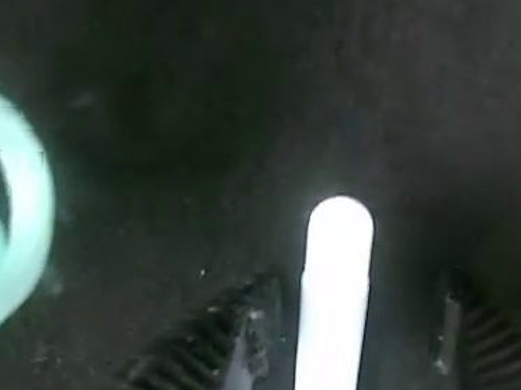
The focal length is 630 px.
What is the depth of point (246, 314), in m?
0.117
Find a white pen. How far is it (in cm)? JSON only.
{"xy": [332, 303], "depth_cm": 12.5}
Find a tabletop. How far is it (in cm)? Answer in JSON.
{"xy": [517, 23], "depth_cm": 10.0}
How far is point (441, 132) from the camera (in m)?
0.110
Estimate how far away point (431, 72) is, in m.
0.105
